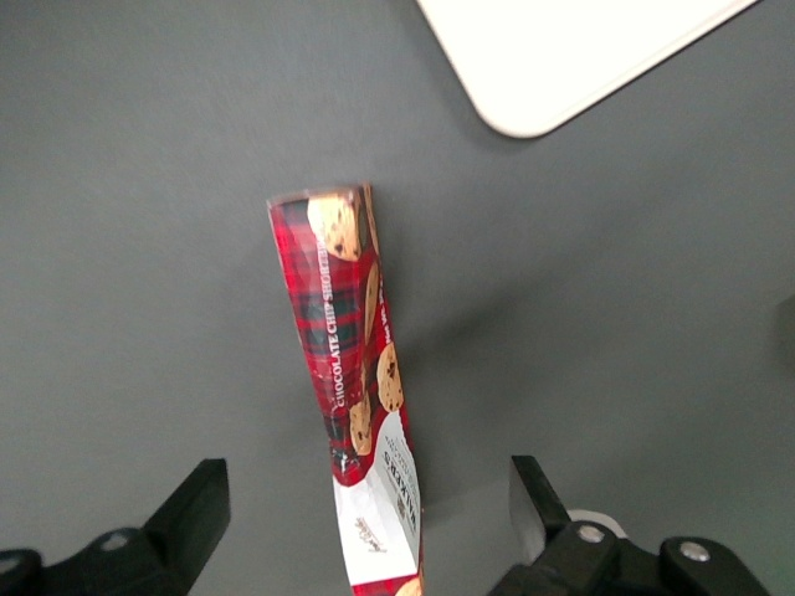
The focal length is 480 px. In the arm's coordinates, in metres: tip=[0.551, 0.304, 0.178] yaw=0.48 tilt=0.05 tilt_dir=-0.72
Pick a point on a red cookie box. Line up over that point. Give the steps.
Red cookie box: at (348, 371)
Spot straight below the gripper: (374, 353)
Offset right in the image ~ -0.011 m
Offset up in the image ~ 0.005 m, ignoring height (the point only appears below the landing spot because of the viewpoint)
Image right, in the arm's axes = (cos(yaw), sin(yaw)) = (cos(0.48), sin(0.48)) = (0.887, 0.462)
Image up, in the arm's axes = (-sin(yaw), cos(yaw)) = (-0.462, 0.887)
Move = offset right * image right + offset up * image up = -0.011 * (0.887, 0.462) + 0.005 * (-0.462, 0.887) = (-0.012, -0.001) m
New position = tip + move = (0.551, 0.304) + (-0.012, -0.001) = (0.539, 0.303) m
Length of the move = sqrt((-0.012)**2 + (-0.001)**2) = 0.012 m
Already lined up (within 0.02 m)? 0.012 < 0.02, so yes
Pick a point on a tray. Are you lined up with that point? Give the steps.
Tray: at (560, 63)
Spot straight below the gripper: (374, 353)
Offset right in the image ~ 0.114 m
Offset up in the image ~ 0.164 m
Image right, in the arm's axes = (cos(yaw), sin(yaw)) = (cos(0.48), sin(0.48)) = (0.887, 0.462)
Image up, in the arm's axes = (-sin(yaw), cos(yaw)) = (-0.462, 0.887)
Move = offset right * image right + offset up * image up = 0.114 * (0.887, 0.462) + 0.164 * (-0.462, 0.887) = (0.025, 0.198) m
New position = tip + move = (0.551, 0.304) + (0.025, 0.198) = (0.576, 0.502) m
Length of the move = sqrt(0.025**2 + 0.198**2) = 0.200 m
Lined up (within 0.02 m)? 0.200 >= 0.02, so no
